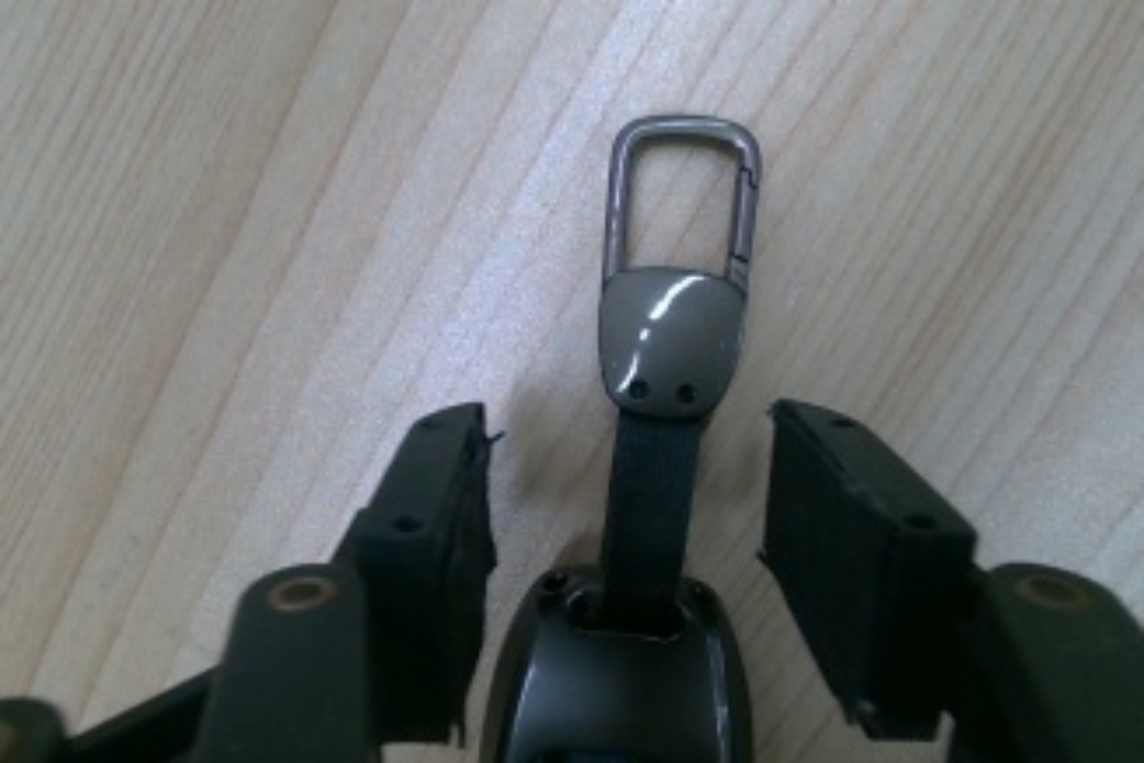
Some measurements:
Query: For my lab report, what is the width of the grey metal carabiner clip located at (669, 306) in cm? Number only.
Result: 2
Query: What distance separates the grey metal carabiner clip located at (669, 306) from the camera in cm? Number only.
Result: 9
Query: how far away is the dark key fob located at (617, 754) from the camera in this shot
[cm] Number only.
Result: 9
